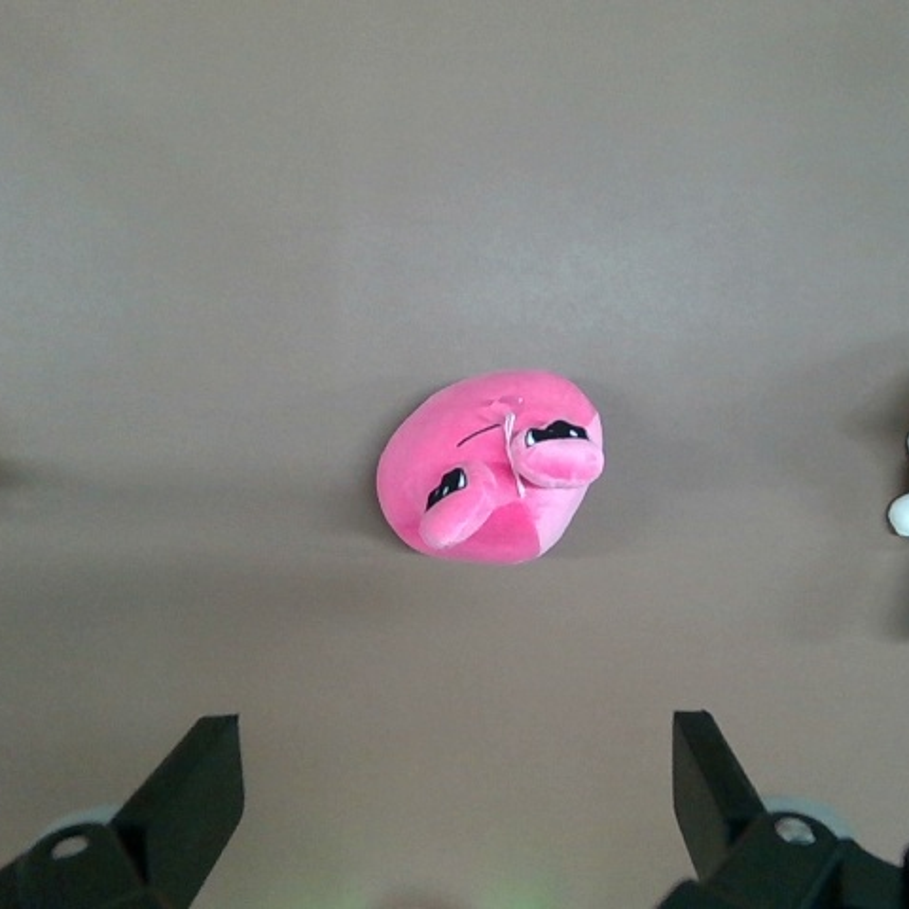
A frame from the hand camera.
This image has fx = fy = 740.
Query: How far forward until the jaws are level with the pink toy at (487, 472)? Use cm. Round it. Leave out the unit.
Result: 33
